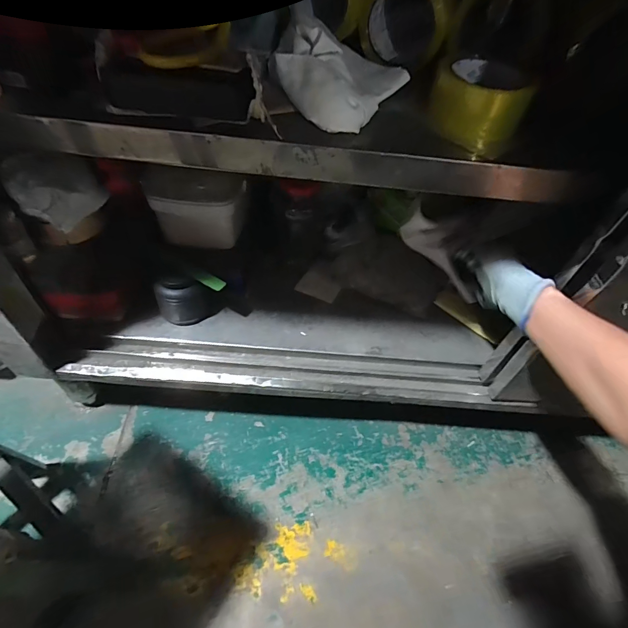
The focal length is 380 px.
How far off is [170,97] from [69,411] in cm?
55.4

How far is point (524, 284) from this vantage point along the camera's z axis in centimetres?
40.7

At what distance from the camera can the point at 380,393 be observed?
1.809 feet

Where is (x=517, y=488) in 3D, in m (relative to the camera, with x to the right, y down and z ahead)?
(0.337, 0.288, 0.624)

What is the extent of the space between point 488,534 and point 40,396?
782 mm

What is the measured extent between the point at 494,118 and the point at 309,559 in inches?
24.03

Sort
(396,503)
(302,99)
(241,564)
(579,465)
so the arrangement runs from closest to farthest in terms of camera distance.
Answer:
(302,99) < (241,564) < (396,503) < (579,465)

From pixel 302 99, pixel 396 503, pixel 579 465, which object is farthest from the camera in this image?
pixel 579 465

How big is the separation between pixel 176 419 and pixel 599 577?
27.81 inches

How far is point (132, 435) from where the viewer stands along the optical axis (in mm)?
633

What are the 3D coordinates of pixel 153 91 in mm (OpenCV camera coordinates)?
(-145, -201, 341)

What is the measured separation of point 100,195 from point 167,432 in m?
0.386

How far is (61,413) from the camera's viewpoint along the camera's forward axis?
2.119ft

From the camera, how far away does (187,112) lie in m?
0.354

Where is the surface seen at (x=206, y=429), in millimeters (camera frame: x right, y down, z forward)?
(-185, 199, 647)

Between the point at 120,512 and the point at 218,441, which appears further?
the point at 218,441

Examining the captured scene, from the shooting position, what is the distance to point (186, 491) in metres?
0.585

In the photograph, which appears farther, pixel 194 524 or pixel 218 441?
pixel 218 441

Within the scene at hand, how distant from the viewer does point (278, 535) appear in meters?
0.556

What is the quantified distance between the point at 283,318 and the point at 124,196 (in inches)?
12.29

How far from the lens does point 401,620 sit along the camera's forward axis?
50.1cm

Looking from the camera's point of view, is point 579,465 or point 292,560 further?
point 579,465

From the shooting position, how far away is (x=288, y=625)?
49.2 centimetres
